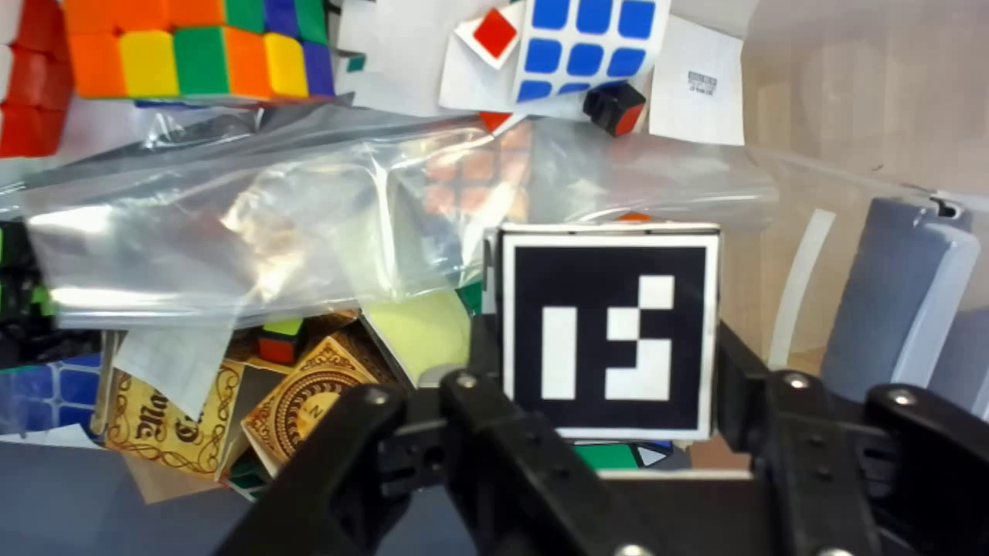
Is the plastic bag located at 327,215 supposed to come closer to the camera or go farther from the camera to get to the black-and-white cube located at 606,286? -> closer
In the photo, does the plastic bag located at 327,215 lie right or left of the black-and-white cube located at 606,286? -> left
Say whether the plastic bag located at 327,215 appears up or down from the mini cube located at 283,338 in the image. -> up
